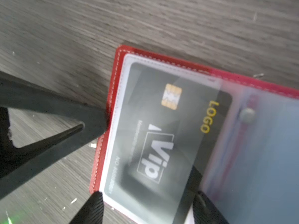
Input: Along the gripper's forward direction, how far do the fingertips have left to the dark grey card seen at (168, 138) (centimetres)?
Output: 0.8 centimetres
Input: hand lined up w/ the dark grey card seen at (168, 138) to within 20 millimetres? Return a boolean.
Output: False
